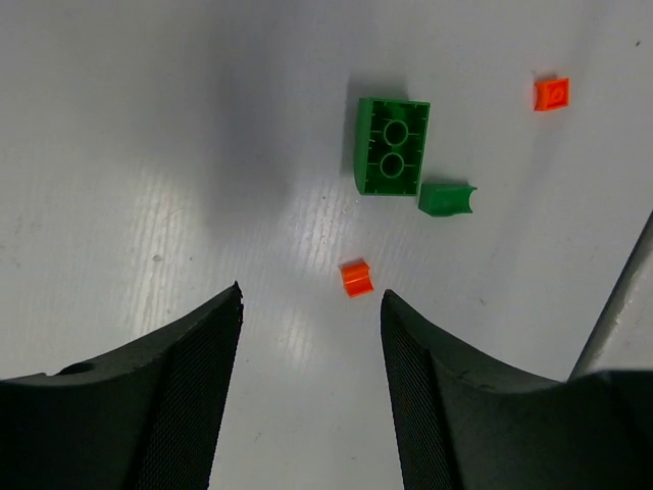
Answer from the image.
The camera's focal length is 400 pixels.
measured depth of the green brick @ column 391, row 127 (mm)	203
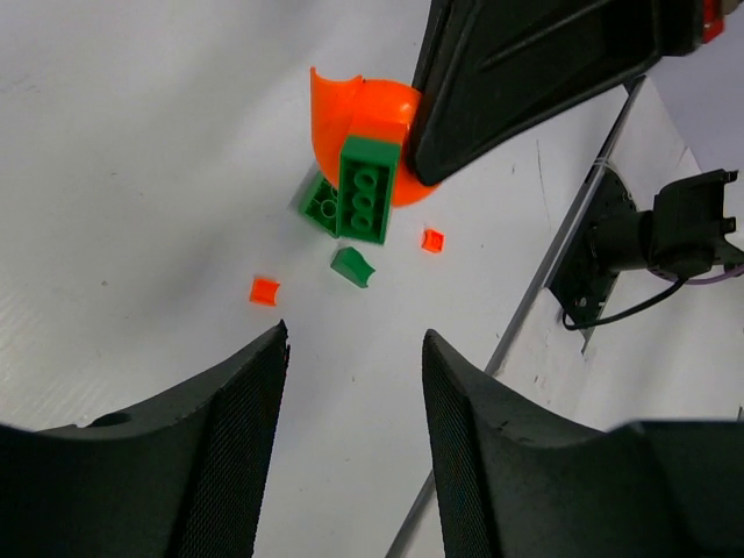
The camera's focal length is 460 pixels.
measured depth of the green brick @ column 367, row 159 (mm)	123
